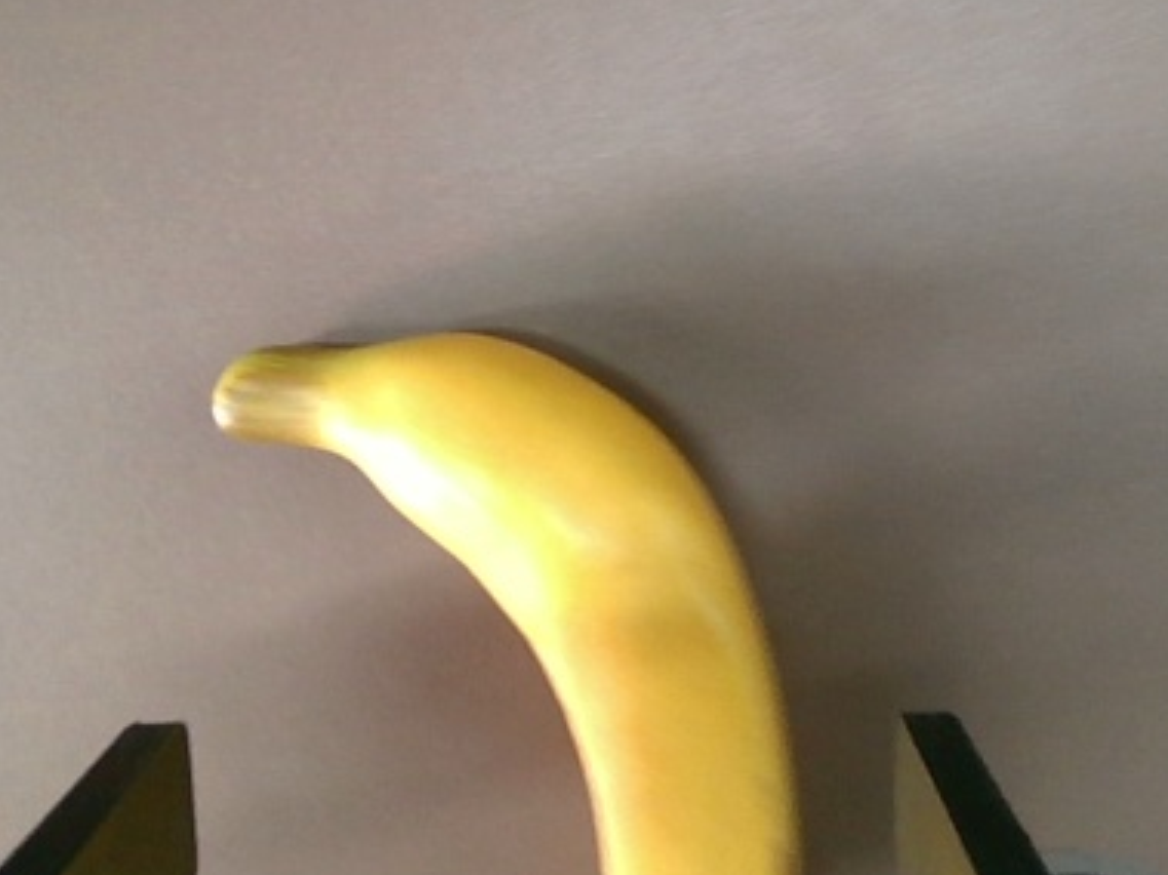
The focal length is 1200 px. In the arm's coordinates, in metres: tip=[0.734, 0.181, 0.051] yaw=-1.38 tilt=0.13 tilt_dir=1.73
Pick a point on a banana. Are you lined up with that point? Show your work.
Banana: at (620, 590)
Going straight down, the gripper lands at: (586, 663)
Gap right in the picture ≈ 0.006 m
Gap up in the picture ≈ 0.012 m
Picture right, in the arm's axes = (cos(yaw), sin(yaw)) = (cos(-1.38), sin(-1.38)) = (0.190, -0.982)
Picture up, in the arm's axes = (-sin(yaw), cos(yaw)) = (0.982, 0.190)
Move = gap right × picture right + gap up × picture up = 0.006 × (0.190, -0.982) + 0.012 × (0.982, 0.190) = (0.013, -0.004) m
New position = tip + move = (0.734, 0.181) + (0.013, -0.004) = (0.747, 0.177) m
Distance to move = √(0.013² + (-0.004)²) = 0.014 m
Lined up (within 0.02 m)? 0.014 < 0.02, so yes
